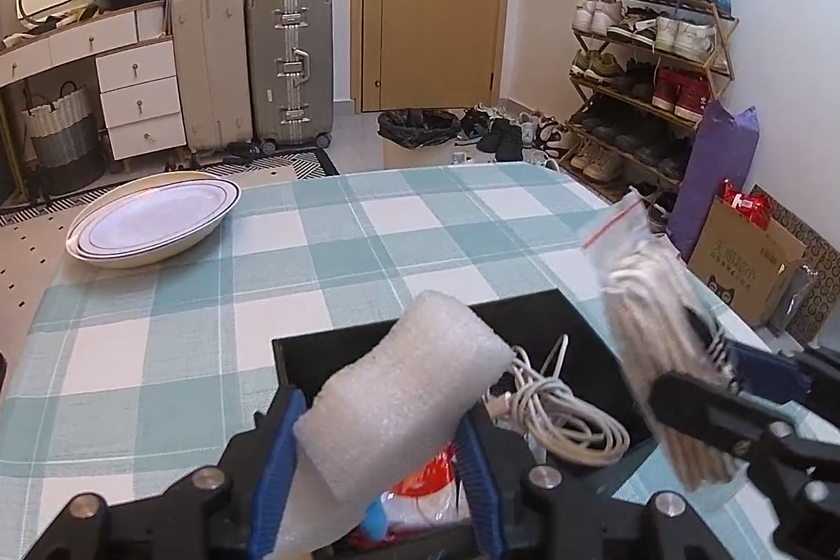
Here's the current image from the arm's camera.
[request] gripper aperture needed for the white foam block at <390, 411>? (in metres) Tell me briefly.
[reply] Close to 0.030 metres.
[request] distance camera the white plate at <144, 221>
(in metres) Tell me briefly.
[reply] Close to 0.431 metres.
[request] Give me the range from the camera to the box at <745, 262>. (in metres) Tell me briefly.
[reply] Maybe 0.905 metres.
